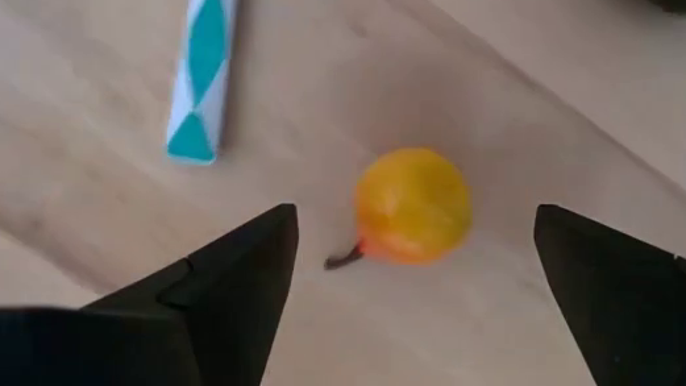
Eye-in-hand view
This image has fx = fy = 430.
the small orange fruit near (412, 204) depth value (centimetres): 10
